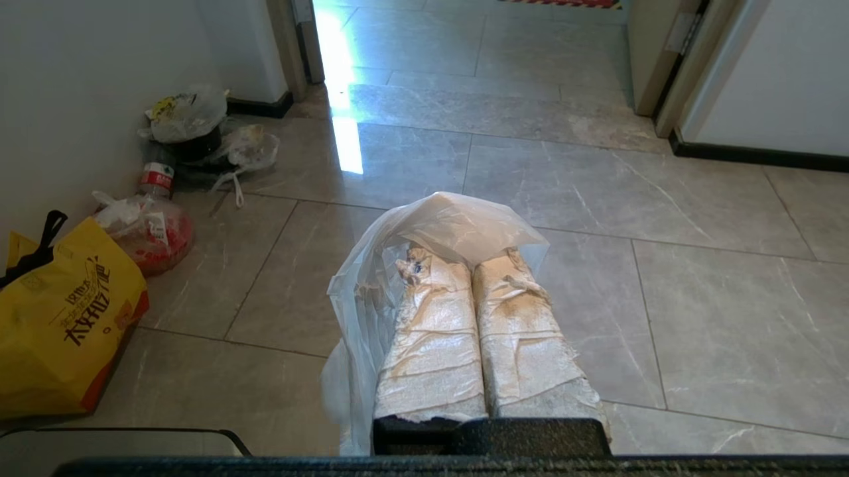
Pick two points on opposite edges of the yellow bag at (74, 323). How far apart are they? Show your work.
True size ≈ 30.7 cm
Opposite edges: (74, 228), (74, 413)
Size in the image = 413 - 228 = 185 px
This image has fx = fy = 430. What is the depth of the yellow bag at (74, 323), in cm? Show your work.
Distance = focal length · true size / size in the image = 430 · 30.7 / 185 = 71.4 cm
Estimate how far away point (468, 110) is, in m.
1.401
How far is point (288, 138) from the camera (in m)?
1.289
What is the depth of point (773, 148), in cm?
118.5
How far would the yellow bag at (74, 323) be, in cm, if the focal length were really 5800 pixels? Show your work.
Distance = focal length · true size / size in the image = 5800 · 30.7 / 185 = 962.5 cm
